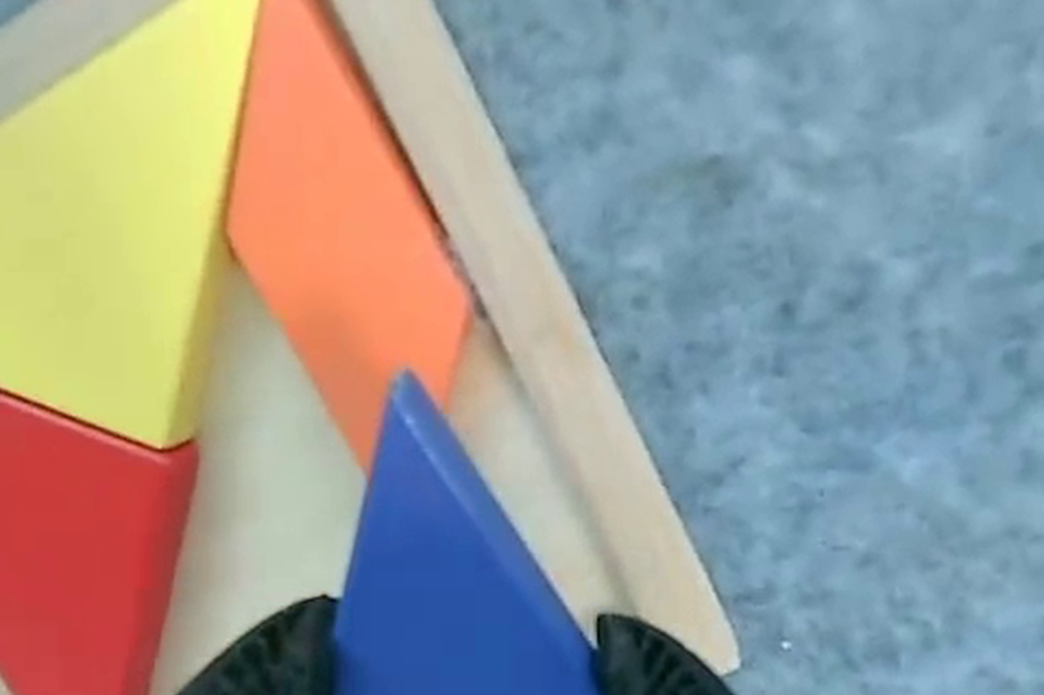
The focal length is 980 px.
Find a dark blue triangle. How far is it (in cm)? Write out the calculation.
Position in the image: (434, 582)
Edge pixels: (339, 613), (594, 670)
Size in the image = sqrt((594 - 339)**2 + (670 - 613)**2) = 261 px
Actual size ~ 3.1 cm
Depth = focal length * actual size / size in the image = 980 * 3.1 / 261 = 11.6 cm
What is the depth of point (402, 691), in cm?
12.0
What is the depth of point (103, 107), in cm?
13.0
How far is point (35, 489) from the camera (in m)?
0.147
